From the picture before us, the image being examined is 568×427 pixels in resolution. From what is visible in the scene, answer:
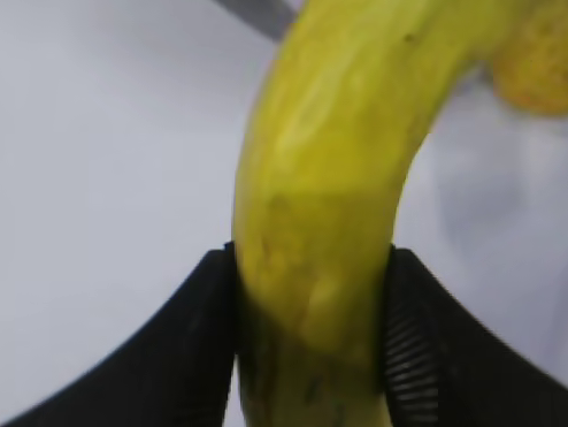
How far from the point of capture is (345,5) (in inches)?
3.50

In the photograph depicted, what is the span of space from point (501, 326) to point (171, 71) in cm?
23.5

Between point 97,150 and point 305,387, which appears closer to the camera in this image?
point 305,387

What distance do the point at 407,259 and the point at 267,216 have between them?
0.032 metres

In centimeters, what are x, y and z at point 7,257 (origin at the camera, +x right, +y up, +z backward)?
(-14.1, -2.2, -30.2)

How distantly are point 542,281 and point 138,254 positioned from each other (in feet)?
0.755

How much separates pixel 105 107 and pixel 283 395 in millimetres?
234

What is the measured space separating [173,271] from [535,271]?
20.7cm

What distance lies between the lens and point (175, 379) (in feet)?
0.248

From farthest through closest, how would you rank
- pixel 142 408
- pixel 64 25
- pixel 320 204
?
1. pixel 64 25
2. pixel 320 204
3. pixel 142 408

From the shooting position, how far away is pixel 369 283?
3.93 inches

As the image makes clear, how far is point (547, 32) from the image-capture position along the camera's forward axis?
0.844 ft

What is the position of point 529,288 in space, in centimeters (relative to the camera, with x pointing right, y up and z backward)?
(14.3, -4.4, -32.9)

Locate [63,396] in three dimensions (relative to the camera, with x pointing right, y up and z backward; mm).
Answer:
(-27, -22, -73)

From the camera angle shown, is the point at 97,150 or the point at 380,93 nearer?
the point at 380,93

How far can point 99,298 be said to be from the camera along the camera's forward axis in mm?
307

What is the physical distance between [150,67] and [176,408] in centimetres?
25.6

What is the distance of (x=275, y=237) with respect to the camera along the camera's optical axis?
94mm

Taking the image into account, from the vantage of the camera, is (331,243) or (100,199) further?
(100,199)

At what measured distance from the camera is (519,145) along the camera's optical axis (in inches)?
12.76

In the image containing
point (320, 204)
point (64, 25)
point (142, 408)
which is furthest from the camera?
point (64, 25)

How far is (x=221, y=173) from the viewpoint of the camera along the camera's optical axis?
1.009 ft

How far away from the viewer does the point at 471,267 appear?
1.066ft
